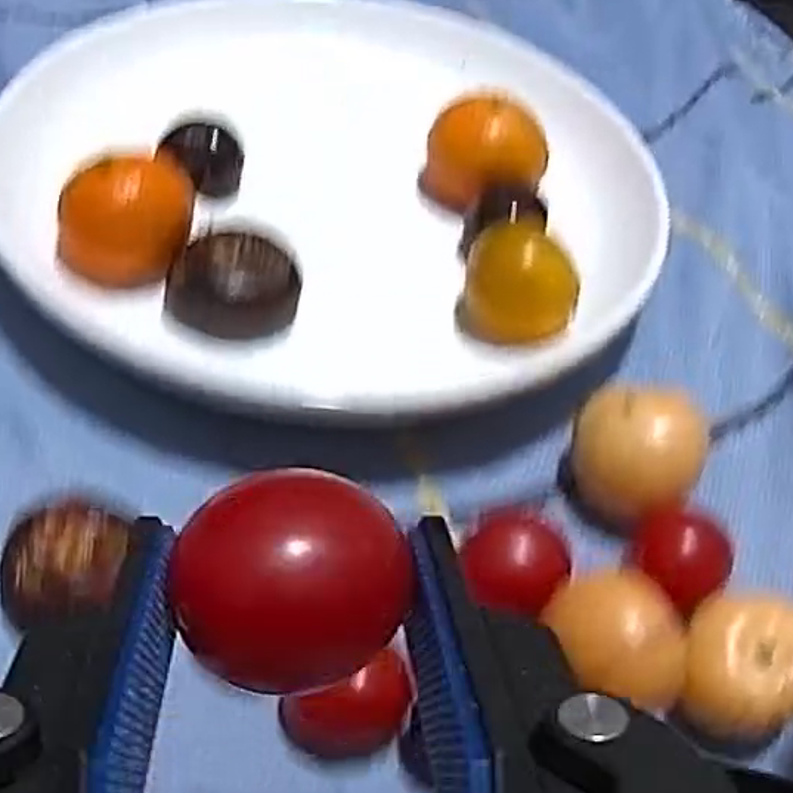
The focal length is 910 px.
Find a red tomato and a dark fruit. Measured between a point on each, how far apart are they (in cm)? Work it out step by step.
Red tomato: pixel (294, 578), depth ~ 10.5 cm
Dark fruit: pixel (65, 555), depth ~ 21.8 cm
Gap across the image ~ 6.3 cm
Depth gap = 21.8 - 10.5 = 11.3 cm
Total distance = sqrt(gap across the image**2 + depth gap**2) = sqrt(6.3**2 + 11.3**2) = 12.9 cm
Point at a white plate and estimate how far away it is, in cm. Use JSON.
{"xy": [331, 61], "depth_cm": 41.7}
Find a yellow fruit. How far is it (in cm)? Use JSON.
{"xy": [519, 282], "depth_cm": 28.1}
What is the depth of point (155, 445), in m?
0.272
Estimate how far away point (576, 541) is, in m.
0.257
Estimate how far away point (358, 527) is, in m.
0.111
